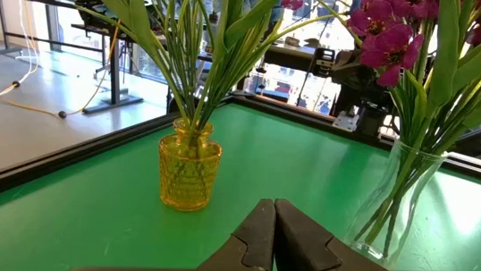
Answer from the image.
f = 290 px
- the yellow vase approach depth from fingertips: 8.0 in
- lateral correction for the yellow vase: Left: 2.6 in
